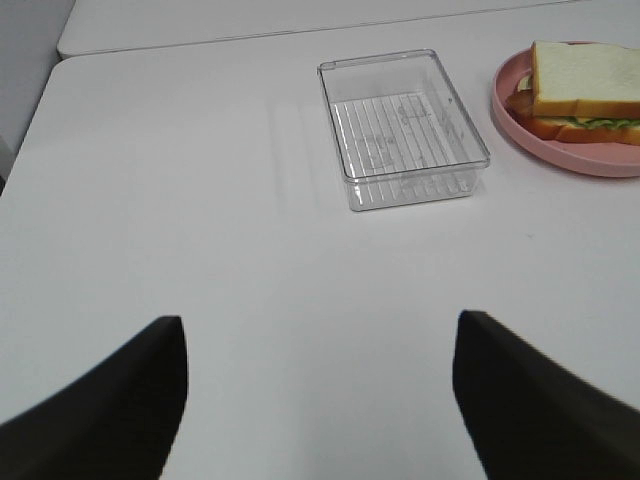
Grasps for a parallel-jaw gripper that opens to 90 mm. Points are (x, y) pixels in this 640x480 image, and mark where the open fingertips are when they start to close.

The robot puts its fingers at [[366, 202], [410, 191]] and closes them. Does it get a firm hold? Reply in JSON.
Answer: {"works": false, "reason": "too_narrow"}

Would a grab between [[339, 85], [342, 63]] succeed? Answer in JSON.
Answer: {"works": false, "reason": "off_balance"}

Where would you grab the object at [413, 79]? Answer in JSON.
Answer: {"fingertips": [[325, 157], [346, 153]]}

